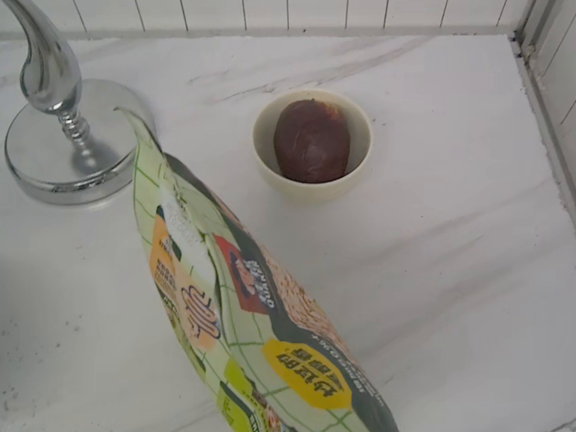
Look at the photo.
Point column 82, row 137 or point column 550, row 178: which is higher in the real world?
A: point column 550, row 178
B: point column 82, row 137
B: point column 82, row 137
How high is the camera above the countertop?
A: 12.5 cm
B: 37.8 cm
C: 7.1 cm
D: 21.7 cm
B: 37.8 cm
